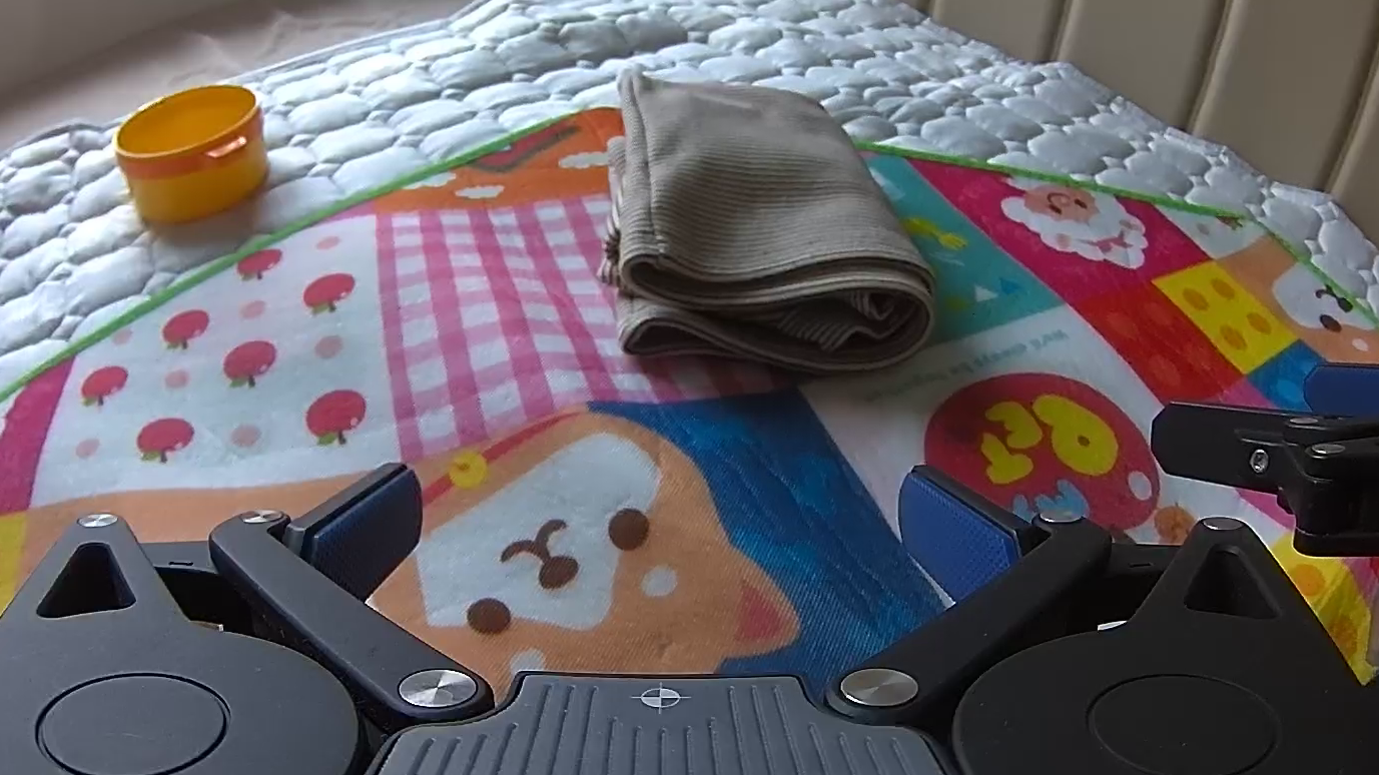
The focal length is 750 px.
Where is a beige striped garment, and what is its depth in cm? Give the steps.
Pixel: (756, 220)
Edge pixels: (610, 209), (914, 244)
Apparent size = √((914 - 610)² + (244 - 209)²) = 306 px
Actual size ≈ 14.8 cm
Distance from the camera = focal length · actual size / apparent size = 750 · 14.8 / 306 = 36.3 cm
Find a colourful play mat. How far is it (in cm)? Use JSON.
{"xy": [476, 330], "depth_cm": 34.8}
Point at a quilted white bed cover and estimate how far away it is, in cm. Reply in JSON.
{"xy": [556, 50], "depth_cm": 69.7}
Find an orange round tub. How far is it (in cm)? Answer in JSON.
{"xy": [192, 165], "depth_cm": 43.0}
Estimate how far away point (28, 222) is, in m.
0.443
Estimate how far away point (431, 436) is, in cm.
31.0
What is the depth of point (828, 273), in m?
0.339
